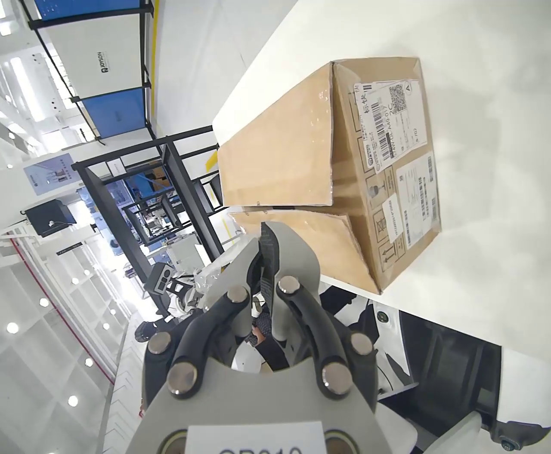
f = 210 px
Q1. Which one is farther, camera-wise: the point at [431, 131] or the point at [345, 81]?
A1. The point at [431, 131]

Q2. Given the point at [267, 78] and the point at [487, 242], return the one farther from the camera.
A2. The point at [267, 78]

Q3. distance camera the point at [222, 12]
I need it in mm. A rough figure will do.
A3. 1269 mm

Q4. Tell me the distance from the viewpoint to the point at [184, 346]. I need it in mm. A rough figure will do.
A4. 67 mm

